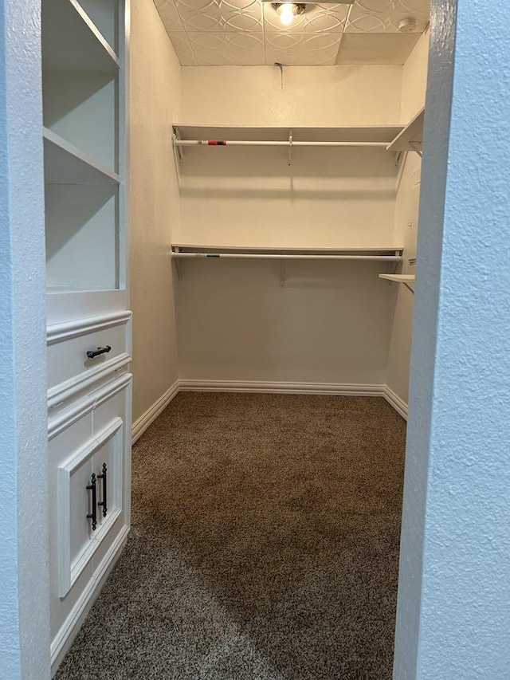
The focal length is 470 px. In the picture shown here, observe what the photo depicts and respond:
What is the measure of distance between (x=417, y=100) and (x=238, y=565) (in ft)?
9.37

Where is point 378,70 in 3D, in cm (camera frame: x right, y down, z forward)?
(88, -190, 329)

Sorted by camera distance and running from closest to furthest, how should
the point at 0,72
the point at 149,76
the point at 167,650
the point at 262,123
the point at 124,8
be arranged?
the point at 0,72 → the point at 167,650 → the point at 124,8 → the point at 149,76 → the point at 262,123

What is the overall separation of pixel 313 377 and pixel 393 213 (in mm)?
1366

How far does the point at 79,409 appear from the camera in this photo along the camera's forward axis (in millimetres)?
1071

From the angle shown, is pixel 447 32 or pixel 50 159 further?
pixel 50 159

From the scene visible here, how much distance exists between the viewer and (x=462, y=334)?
2.00 feet

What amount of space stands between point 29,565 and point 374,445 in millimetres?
2054

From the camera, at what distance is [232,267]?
3543 mm

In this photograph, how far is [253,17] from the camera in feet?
8.80

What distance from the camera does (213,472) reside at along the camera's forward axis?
209 centimetres

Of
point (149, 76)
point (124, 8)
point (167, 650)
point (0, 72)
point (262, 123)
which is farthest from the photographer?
point (262, 123)

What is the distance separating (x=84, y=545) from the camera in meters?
1.15

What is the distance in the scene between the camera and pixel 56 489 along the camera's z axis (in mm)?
981

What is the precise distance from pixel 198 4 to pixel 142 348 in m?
1.90

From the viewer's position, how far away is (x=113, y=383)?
1.33 m

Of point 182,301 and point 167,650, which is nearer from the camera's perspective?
point 167,650

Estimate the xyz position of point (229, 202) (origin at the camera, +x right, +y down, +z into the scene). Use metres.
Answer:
(-0.19, -1.03, 3.49)

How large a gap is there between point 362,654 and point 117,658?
544 mm

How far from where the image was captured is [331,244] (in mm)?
3496

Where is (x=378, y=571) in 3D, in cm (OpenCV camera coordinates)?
(36, 68, 136)

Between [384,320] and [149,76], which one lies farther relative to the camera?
[384,320]

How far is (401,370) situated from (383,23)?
6.90 feet
